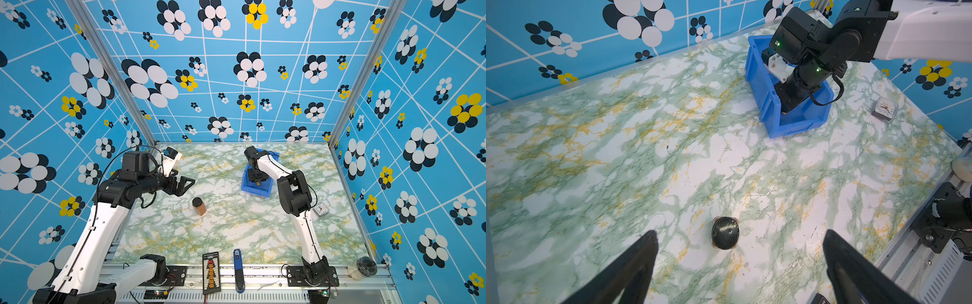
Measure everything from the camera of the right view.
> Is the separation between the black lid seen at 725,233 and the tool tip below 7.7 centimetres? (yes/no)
no
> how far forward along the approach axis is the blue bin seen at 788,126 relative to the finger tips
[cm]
approximately 32.9 centimetres
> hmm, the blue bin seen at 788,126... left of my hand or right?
right
